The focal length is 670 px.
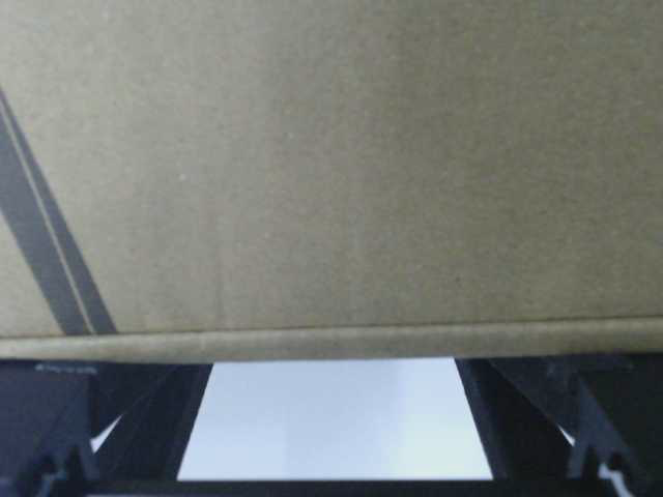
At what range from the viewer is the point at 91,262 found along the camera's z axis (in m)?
0.092

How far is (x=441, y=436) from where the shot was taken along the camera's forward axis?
1.003 ft

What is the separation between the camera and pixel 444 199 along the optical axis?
0.086 metres

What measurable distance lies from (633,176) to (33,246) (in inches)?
3.12

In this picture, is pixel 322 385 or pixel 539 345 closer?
pixel 539 345

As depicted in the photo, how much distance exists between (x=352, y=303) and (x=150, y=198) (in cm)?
3.1

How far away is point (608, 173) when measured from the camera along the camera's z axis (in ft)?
0.276

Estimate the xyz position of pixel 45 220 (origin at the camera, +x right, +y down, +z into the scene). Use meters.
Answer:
(-0.038, -0.005, 0.090)

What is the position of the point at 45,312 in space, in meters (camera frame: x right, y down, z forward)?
(-0.041, 0.008, 0.097)

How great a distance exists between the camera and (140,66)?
0.079 m

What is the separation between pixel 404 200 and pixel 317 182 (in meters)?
0.011

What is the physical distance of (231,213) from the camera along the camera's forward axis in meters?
0.088

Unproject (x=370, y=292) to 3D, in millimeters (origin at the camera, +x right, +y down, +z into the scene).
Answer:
(6, 5, 93)

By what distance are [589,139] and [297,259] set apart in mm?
40

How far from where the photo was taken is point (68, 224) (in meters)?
0.090

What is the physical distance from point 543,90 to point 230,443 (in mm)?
258

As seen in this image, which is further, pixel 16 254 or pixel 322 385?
pixel 322 385

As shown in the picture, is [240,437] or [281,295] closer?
[281,295]

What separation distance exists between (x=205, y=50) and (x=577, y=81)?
0.044m

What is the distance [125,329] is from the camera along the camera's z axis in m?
0.097

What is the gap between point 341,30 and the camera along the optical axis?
3.01 inches
